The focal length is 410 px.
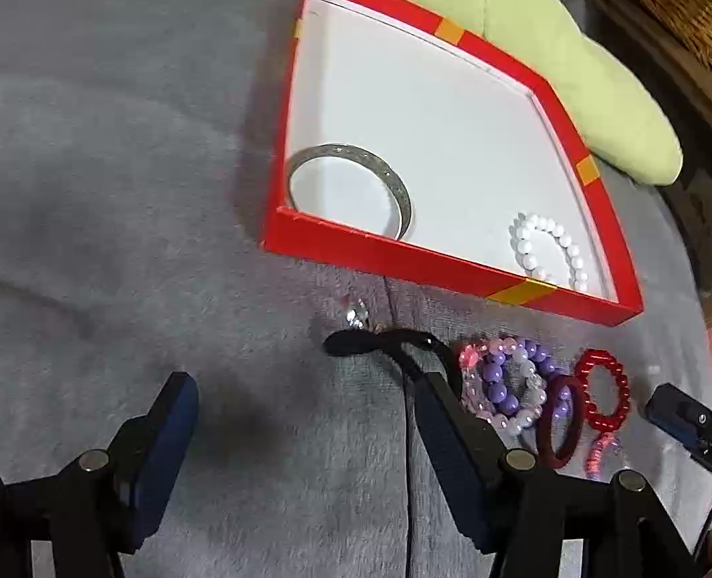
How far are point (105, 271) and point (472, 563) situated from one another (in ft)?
0.623

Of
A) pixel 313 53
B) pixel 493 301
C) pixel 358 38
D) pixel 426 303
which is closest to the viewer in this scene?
pixel 426 303

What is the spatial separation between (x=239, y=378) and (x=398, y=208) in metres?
0.119

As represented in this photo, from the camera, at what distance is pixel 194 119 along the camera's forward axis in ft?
0.585

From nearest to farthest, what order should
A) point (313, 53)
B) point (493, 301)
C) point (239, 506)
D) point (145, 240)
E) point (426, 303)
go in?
point (239, 506) < point (145, 240) < point (426, 303) < point (493, 301) < point (313, 53)

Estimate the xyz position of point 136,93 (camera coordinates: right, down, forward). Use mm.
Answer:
(-108, -100, 168)

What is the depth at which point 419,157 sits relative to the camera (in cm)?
23.3

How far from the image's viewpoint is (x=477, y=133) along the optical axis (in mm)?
277

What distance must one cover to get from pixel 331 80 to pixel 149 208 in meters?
0.149

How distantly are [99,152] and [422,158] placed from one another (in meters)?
0.176

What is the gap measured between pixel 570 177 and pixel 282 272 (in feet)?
0.944

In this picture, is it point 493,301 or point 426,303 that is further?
point 493,301

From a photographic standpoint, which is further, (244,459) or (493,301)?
(493,301)

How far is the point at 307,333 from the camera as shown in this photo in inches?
6.15

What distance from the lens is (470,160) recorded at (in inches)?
10.08

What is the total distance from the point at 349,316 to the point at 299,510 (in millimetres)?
79

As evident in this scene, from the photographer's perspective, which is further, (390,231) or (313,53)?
(313,53)

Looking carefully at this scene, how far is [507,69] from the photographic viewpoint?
1.156ft

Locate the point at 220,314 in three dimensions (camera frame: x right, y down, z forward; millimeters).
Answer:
(-49, 9, 142)

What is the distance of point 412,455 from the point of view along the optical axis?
0.498ft

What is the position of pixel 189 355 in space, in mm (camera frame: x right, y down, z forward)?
(-56, 23, 130)

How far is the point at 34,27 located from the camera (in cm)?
15.6

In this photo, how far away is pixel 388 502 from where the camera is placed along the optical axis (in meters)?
0.140
